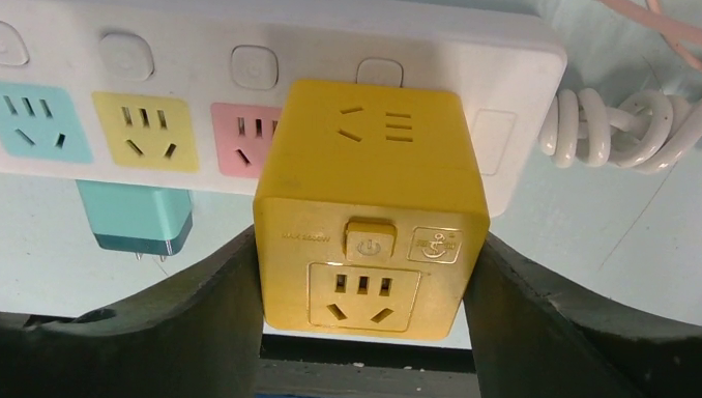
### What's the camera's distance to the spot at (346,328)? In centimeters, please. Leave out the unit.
13.9

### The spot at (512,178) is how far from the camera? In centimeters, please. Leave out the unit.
17.2

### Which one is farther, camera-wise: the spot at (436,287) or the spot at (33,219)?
spot at (33,219)

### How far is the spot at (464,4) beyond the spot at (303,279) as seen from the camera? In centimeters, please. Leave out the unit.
3.3

